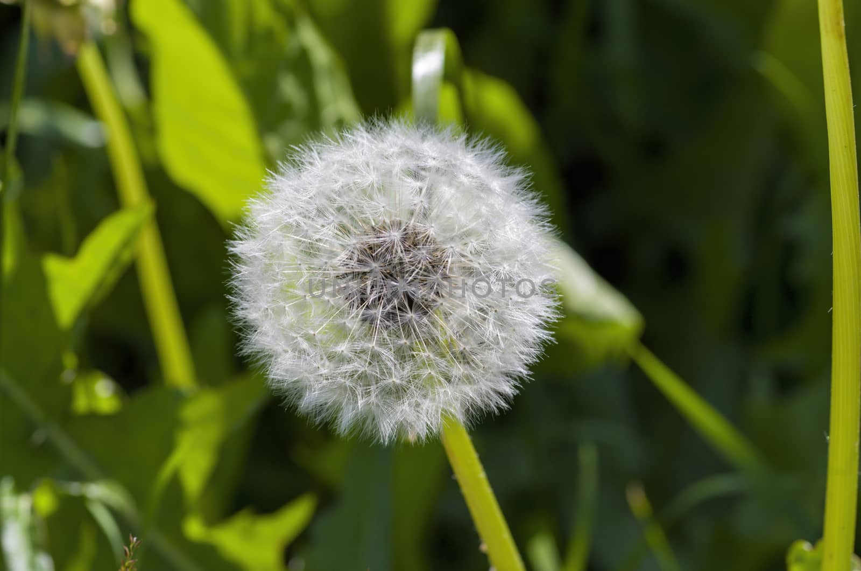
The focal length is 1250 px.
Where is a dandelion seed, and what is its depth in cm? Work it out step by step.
Pixel: (394, 279)
Edges: (236, 305), (549, 253)
Span in pixels = √((549 - 236)² + (305 - 253)²) = 317 px
Physical span ≈ 4.2 cm
Depth = focal length × physical span / span in pixels = 1250 × 4.2 / 317 = 16.6 cm
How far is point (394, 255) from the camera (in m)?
0.165
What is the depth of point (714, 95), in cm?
29.4
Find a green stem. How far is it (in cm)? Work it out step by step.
Pixel: (150, 235)
Edges: (88, 43), (186, 387)
Span in pixels = √((186 - 88)² + (387 - 43)²) = 358 px
Physical span ≈ 6.6 cm
Depth = focal length × physical span / span in pixels = 1250 × 6.6 / 358 = 23.0 cm
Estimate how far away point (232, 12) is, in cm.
23.7
